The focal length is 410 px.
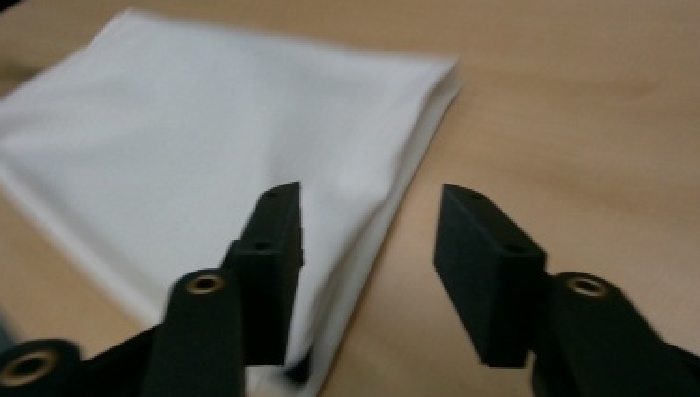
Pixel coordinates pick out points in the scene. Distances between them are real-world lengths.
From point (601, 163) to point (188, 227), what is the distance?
0.194 meters

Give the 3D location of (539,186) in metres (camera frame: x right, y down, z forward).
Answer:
(0.081, -0.005, 0.177)

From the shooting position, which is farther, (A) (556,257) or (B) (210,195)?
(B) (210,195)

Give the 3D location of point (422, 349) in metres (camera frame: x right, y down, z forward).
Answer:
(0.025, 0.053, 0.145)

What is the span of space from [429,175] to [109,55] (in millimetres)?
312

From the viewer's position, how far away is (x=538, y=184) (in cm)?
17.8

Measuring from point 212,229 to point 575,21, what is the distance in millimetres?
241

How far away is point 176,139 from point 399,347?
0.187m

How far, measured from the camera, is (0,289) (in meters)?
0.204

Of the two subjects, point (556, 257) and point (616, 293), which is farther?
point (556, 257)

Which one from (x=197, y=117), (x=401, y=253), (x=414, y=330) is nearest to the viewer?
(x=414, y=330)

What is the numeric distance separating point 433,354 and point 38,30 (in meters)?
0.546

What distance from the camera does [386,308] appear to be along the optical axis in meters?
0.157

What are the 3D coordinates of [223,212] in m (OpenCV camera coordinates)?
(-0.064, 0.007, 0.204)

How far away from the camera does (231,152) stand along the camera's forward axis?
0.232m

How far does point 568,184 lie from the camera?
0.574 ft

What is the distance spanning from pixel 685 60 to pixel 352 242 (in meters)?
0.190

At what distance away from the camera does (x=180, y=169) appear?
232mm

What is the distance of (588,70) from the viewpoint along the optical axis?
0.709 feet

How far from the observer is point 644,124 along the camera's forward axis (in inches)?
7.35

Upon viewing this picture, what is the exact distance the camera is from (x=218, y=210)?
8.09 inches

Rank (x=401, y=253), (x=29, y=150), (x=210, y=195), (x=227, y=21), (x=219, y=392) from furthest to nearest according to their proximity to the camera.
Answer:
(x=227, y=21)
(x=29, y=150)
(x=210, y=195)
(x=401, y=253)
(x=219, y=392)

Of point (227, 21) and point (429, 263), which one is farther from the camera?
point (227, 21)
